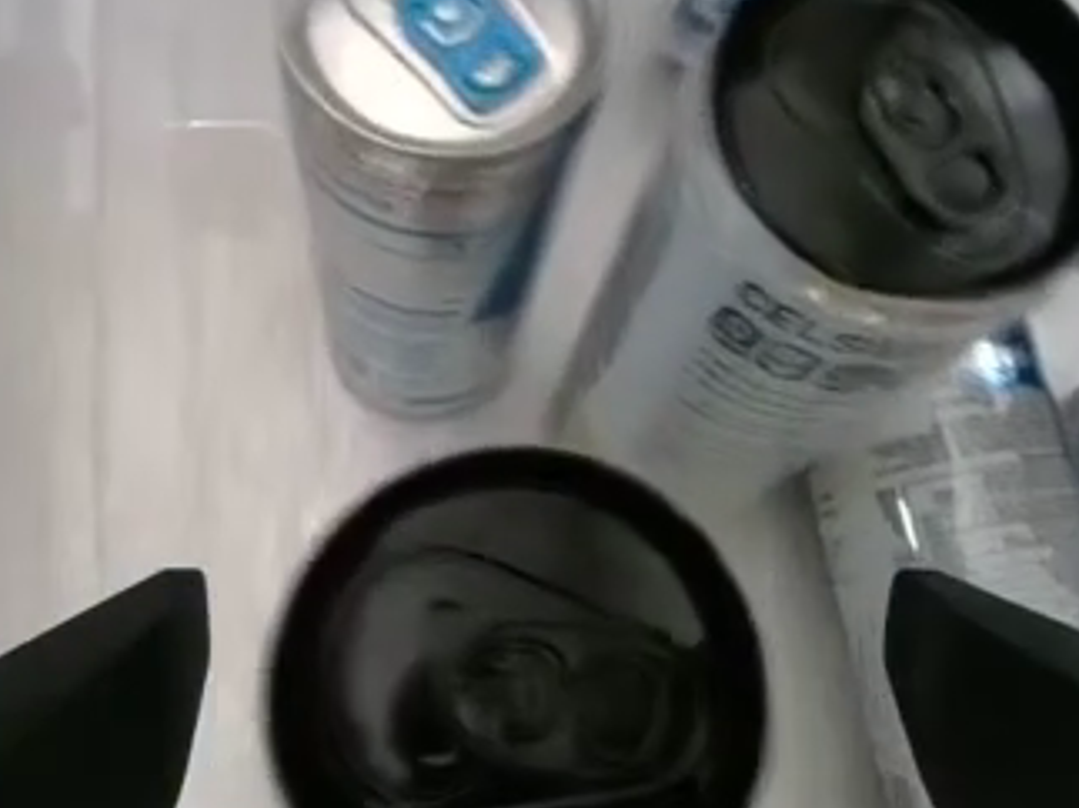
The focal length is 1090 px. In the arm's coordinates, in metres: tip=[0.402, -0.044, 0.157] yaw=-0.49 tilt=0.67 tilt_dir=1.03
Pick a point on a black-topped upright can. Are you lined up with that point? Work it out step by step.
Black-topped upright can: pixel (516, 686)
Going straight down, the gripper lands at: (529, 626)
Offset right in the picture ≈ -0.001 m
Offset up in the picture ≈ -0.006 m
Picture right, in the arm's axes = (cos(yaw), sin(yaw)) = (cos(-0.49), sin(-0.49)) = (0.882, -0.471)
Picture up, in the arm's axes = (-sin(yaw), cos(yaw)) = (0.471, 0.882)
Move = offset right × picture right + offset up × picture up = -0.001 × (0.882, -0.471) + (-0.006) × (0.471, 0.882) = (-0.004, -0.005) m
New position = tip + move = (0.402, -0.044) + (-0.004, -0.005) = (0.398, -0.049) m
Length of the move = √((-0.004)² + (-0.005)²) = 0.006 m
Lined up (within 0.02 m)? 0.006 < 0.02, so yes
